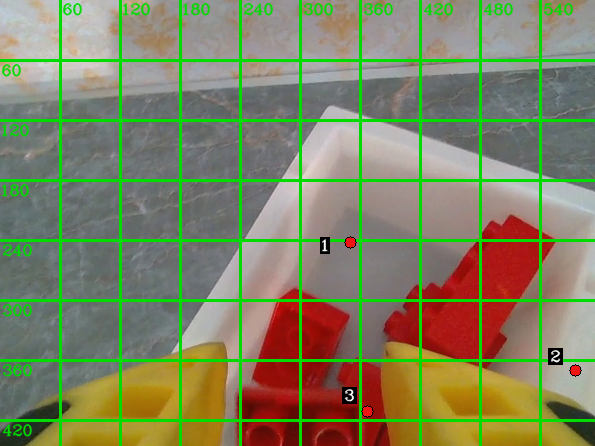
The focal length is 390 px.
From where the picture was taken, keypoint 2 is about 11.3 centimeters away.
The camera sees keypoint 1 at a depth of 22.2 centimeters.
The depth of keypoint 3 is 15.8 centimeters.
